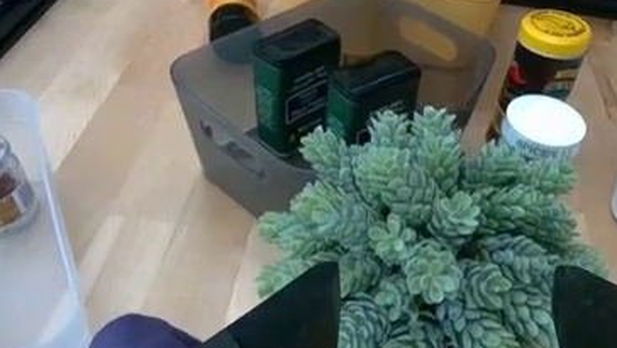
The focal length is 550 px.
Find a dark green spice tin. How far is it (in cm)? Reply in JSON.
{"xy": [297, 55], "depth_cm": 36.0}
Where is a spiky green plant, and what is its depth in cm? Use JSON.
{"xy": [443, 224], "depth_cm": 21.4}
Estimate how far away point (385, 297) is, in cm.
21.5
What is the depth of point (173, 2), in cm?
54.9
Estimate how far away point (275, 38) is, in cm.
36.8
